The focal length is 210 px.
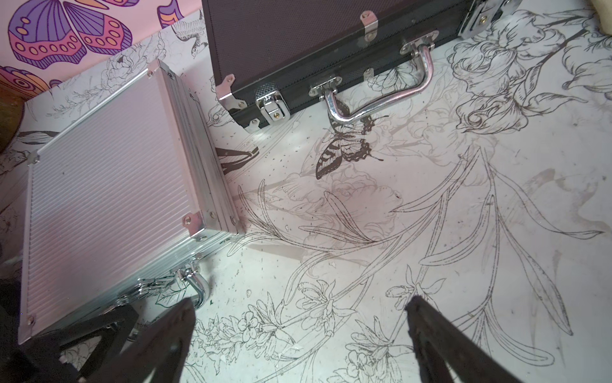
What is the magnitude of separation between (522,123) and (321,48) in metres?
0.185

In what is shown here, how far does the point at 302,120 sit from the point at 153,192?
0.167 meters

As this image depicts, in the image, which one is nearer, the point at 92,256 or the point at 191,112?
the point at 92,256

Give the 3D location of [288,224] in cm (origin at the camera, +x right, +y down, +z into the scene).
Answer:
(-1.2, 3.4, 21.9)

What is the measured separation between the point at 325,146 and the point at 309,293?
0.138 m

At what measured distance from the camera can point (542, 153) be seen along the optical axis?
0.176 meters

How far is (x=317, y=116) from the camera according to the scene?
244mm

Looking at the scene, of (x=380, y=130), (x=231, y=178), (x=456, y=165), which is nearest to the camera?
(x=456, y=165)

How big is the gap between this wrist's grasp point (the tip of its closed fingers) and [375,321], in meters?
0.115

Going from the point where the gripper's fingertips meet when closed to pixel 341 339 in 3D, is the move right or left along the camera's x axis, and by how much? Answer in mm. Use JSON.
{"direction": "right", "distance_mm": 34}

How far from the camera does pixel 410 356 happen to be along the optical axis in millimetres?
165

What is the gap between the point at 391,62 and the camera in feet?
0.738

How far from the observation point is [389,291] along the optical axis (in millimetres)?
180

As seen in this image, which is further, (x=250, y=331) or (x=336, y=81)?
(x=336, y=81)

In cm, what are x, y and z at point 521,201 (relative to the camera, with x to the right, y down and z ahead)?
(17.7, 1.0, 17.1)

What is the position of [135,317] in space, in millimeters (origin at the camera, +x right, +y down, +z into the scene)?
(-167, 122, 218)

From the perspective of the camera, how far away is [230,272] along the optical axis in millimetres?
223

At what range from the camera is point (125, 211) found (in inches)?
8.13

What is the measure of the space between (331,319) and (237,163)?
18.2 centimetres

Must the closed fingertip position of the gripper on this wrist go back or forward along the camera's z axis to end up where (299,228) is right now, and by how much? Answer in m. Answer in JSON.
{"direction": "forward", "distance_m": 0.120}

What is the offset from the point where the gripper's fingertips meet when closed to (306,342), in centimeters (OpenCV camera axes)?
(0.5, 7.4, 9.2)

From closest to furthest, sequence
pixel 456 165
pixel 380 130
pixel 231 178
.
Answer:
pixel 456 165, pixel 380 130, pixel 231 178

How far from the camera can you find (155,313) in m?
0.234

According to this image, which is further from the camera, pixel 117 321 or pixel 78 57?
pixel 78 57

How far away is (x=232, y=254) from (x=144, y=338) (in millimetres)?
159

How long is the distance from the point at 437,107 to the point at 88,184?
14.53 inches

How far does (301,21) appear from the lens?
0.206 meters
